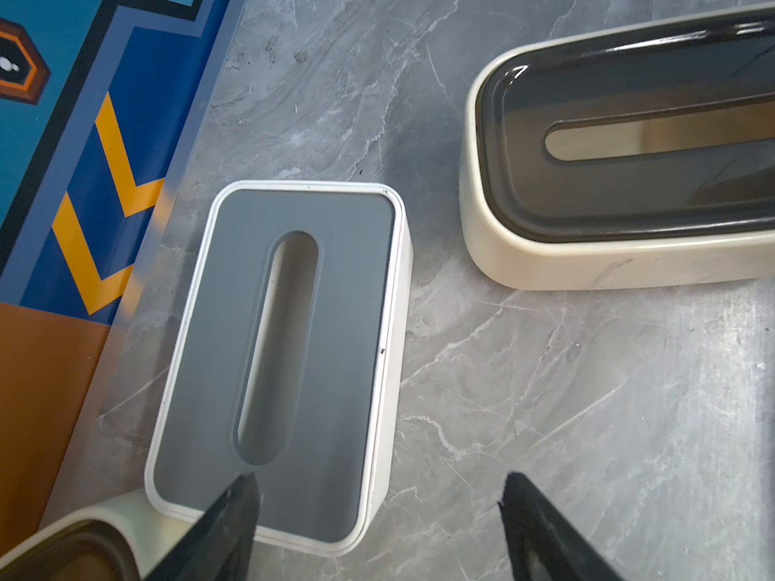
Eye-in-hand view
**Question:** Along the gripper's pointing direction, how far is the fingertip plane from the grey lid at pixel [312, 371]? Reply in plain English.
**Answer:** In the pointing direction, the distance still to close between the jaws and the grey lid at pixel [312, 371] is 87 mm.

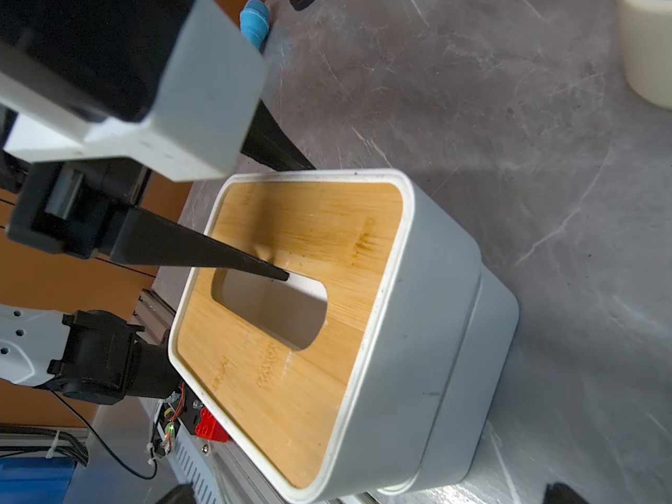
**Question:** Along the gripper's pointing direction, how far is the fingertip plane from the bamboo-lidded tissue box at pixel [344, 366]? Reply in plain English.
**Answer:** In the pointing direction, the distance still to close between the jaws and the bamboo-lidded tissue box at pixel [344, 366] is 46 mm.

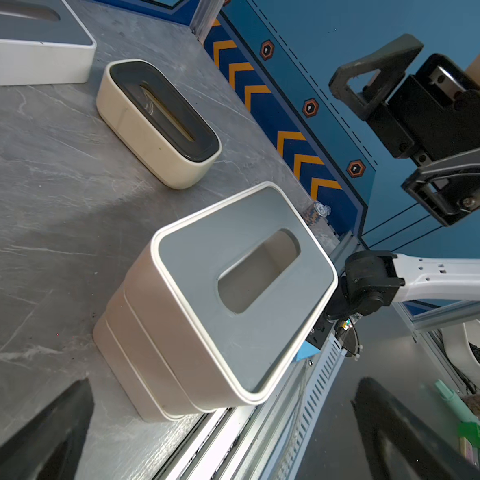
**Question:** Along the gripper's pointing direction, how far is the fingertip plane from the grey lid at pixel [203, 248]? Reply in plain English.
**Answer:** In the pointing direction, the distance still to close between the jaws and the grey lid at pixel [203, 248] is 112 mm.

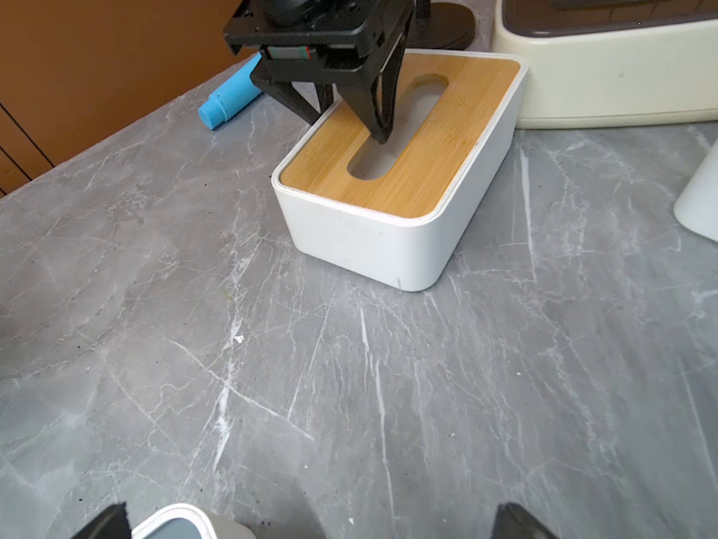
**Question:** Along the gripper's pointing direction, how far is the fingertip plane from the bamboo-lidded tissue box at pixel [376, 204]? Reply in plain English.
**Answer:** In the pointing direction, the distance still to close between the jaws and the bamboo-lidded tissue box at pixel [376, 204] is 174 mm.

